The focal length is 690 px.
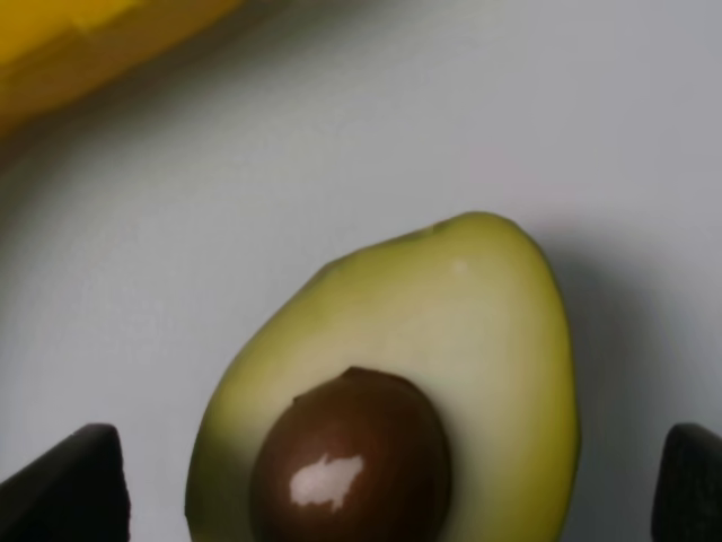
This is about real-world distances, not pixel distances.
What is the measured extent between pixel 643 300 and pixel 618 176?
2.9 centimetres

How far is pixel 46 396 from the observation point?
177mm

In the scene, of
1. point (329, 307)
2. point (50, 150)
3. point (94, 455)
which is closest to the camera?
point (94, 455)

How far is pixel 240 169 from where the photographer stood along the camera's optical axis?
159 mm

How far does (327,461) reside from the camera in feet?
0.383

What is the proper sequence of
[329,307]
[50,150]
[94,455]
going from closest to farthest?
[94,455] < [329,307] < [50,150]

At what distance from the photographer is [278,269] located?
163 mm

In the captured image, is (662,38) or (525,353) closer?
(525,353)

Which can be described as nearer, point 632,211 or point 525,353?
point 525,353

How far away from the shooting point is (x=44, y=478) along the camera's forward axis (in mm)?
101

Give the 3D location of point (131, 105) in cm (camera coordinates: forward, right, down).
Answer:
(15.7, -5.3, -3.8)

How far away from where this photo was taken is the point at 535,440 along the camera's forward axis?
121 millimetres

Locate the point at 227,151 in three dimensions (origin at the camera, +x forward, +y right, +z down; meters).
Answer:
(0.158, -0.031, -0.028)

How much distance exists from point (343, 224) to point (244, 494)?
63 mm

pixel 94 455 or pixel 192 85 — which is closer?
pixel 94 455

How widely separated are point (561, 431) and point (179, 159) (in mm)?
102

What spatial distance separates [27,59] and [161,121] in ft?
0.120

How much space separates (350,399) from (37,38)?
84 mm

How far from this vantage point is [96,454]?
4.35 inches

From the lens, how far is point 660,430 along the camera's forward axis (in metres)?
0.162

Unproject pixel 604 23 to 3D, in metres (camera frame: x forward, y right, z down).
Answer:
(0.145, 0.050, -0.052)

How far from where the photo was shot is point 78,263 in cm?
16.8

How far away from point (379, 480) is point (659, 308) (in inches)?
3.18
